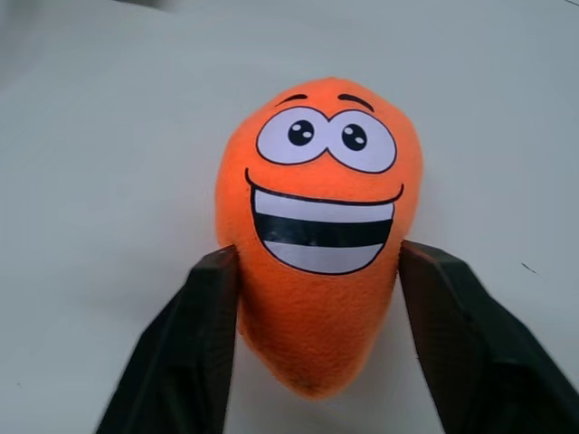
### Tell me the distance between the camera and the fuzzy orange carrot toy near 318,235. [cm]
It's 9.0 cm away.

